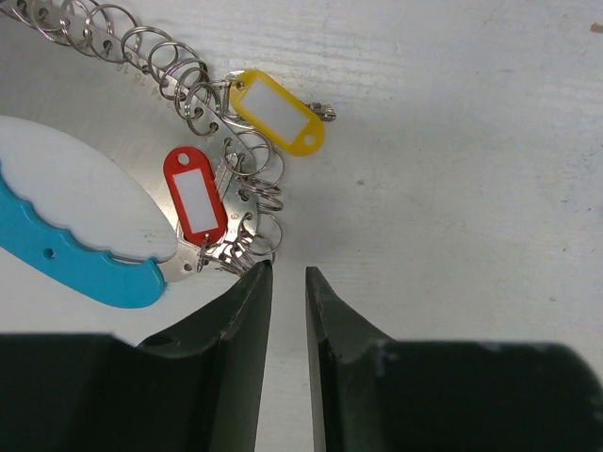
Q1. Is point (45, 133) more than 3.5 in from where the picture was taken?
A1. Yep

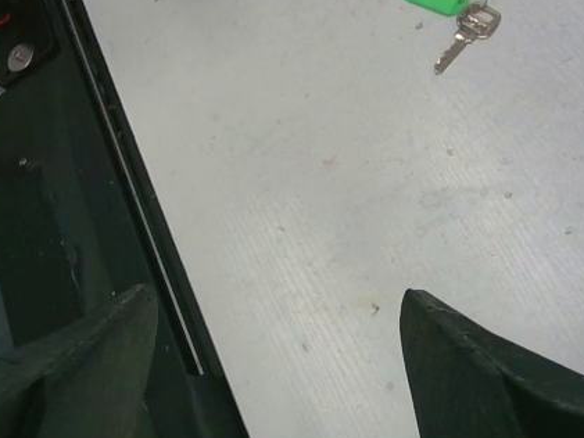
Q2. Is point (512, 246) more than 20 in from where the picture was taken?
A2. Nope

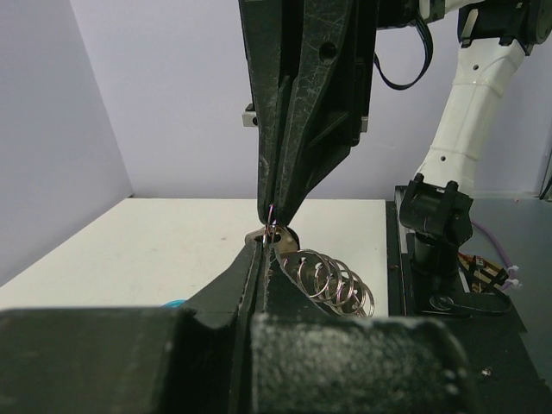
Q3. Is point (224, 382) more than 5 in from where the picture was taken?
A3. Nope

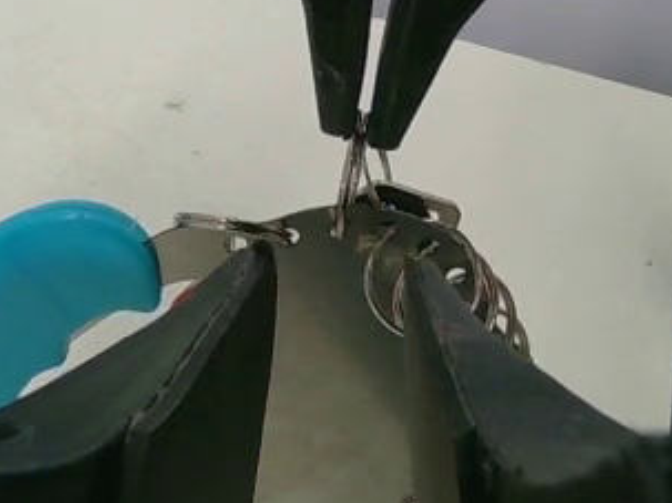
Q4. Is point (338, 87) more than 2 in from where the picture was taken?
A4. Yep

